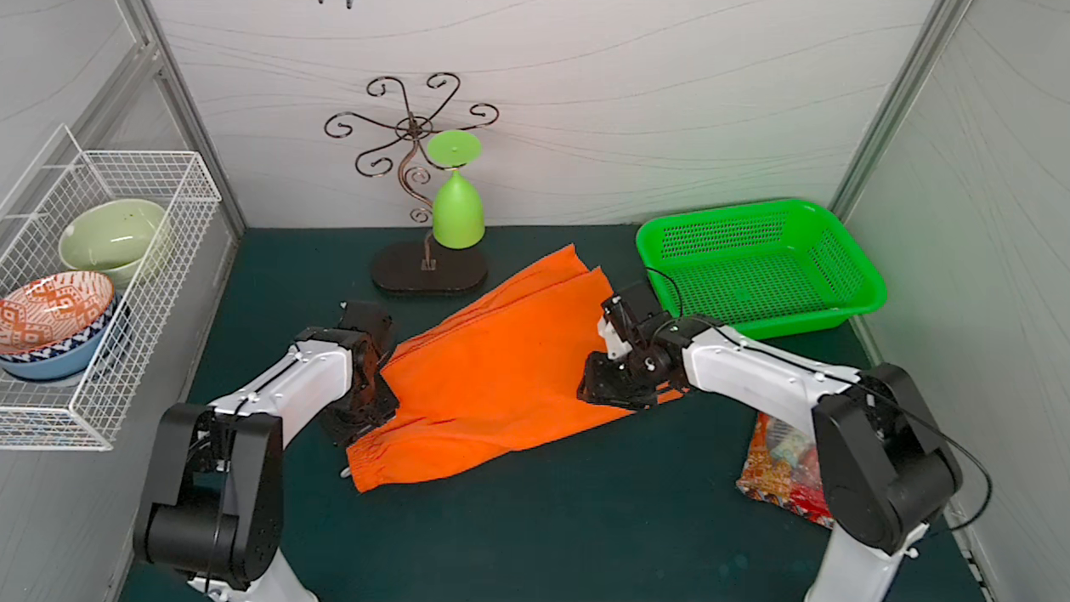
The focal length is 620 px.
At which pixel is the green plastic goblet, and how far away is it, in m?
(459, 221), 0.940 m
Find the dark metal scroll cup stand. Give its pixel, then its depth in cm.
(429, 267), 115.0 cm
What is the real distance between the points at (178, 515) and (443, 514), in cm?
48.0
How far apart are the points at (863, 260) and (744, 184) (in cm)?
25.3
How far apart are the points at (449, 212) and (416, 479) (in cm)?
38.8
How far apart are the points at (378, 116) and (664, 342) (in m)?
0.547
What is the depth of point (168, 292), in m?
0.708
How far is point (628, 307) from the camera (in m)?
0.764
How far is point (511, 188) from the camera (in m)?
1.194
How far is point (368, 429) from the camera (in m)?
0.847
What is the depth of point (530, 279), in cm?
113.1
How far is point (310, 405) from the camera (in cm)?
58.7
